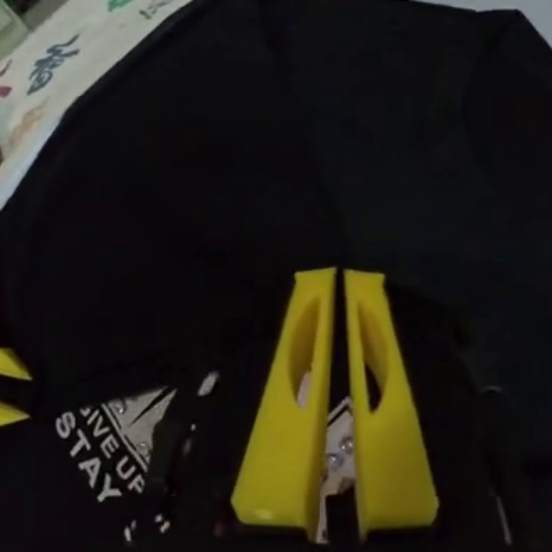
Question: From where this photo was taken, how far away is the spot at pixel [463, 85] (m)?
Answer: Approximately 0.183 m

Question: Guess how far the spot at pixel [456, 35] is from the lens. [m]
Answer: Approximately 0.195 m

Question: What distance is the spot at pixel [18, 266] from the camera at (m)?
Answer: Approximately 0.249 m

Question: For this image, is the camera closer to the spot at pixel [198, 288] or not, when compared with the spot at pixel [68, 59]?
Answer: Yes

